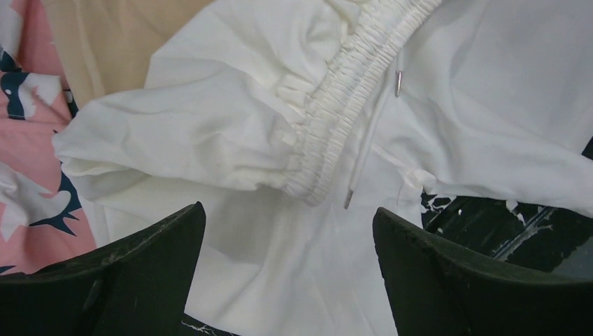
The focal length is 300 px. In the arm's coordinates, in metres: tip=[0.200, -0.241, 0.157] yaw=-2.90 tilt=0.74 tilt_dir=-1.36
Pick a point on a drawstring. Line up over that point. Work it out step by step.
Drawstring: pixel (367, 141)
Spot straight below the gripper: (285, 190)
Gap right in the picture ≈ 0.066 m
Gap up in the picture ≈ 0.028 m
Picture right, in the arm's axes = (cos(yaw), sin(yaw)) = (cos(-2.90), sin(-2.90)) = (-0.971, -0.239)
Picture up, in the arm's axes = (-sin(yaw), cos(yaw)) = (0.239, -0.971)
Move = gap right × picture right + gap up × picture up = 0.066 × (-0.971, -0.239) + 0.028 × (0.239, -0.971) = (-0.057, -0.043) m
Target = tip + move = (0.200, -0.241) + (-0.057, -0.043) = (0.143, -0.284) m
Distance to move = √((-0.057)² + (-0.043)²) = 0.071 m
Already lined up (within 0.02 m)? 0.071 ≥ 0.02, so no
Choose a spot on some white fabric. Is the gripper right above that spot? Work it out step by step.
White fabric: pixel (245, 120)
Spot straight below the gripper: (285, 190)
Gap right in the picture ≈ -0.021 m
Gap up in the picture ≈ 0.042 m
Picture right, in the arm's axes = (cos(yaw), sin(yaw)) = (cos(-2.90), sin(-2.90)) = (-0.971, -0.239)
Picture up, in the arm's axes = (-sin(yaw), cos(yaw)) = (0.239, -0.971)
Move = gap right × picture right + gap up × picture up = -0.021 × (-0.971, -0.239) + 0.042 × (0.239, -0.971) = (0.030, -0.036) m
Target = tip + move = (0.200, -0.241) + (0.030, -0.036) = (0.230, -0.277) m
Distance to move = √(0.030² + (-0.036)²) = 0.047 m
Lined up (within 0.02 m)? 0.047 ≥ 0.02, so no
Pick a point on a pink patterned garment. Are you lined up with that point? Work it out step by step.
Pink patterned garment: pixel (46, 234)
Spot straight below the gripper: (285, 190)
Gap right in the picture ≈ -0.201 m
Gap up in the picture ≈ -0.051 m
Picture right, in the arm's axes = (cos(yaw), sin(yaw)) = (cos(-2.90), sin(-2.90)) = (-0.971, -0.239)
Picture up, in the arm's axes = (-sin(yaw), cos(yaw)) = (0.239, -0.971)
Move = gap right × picture right + gap up × picture up = -0.201 × (-0.971, -0.239) + (-0.051) × (0.239, -0.971) = (0.183, 0.098) m
Target = tip + move = (0.200, -0.241) + (0.183, 0.098) = (0.383, -0.143) m
Distance to move = √(0.183² + 0.098²) = 0.208 m
Lined up (within 0.02 m)? 0.208 ≥ 0.02, so no
